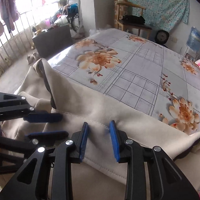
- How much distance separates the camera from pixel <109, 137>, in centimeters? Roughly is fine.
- Pixel <109, 137> sits about 12 cm away.
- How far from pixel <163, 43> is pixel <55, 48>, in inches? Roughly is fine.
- About 67 in, straight-line.
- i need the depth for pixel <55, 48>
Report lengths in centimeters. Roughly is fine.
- I'd say 114 cm.
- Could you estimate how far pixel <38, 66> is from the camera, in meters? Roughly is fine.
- About 0.18 m.
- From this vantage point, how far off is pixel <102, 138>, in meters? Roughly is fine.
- The depth is 0.12 m.
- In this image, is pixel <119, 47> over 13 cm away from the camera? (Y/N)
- Y
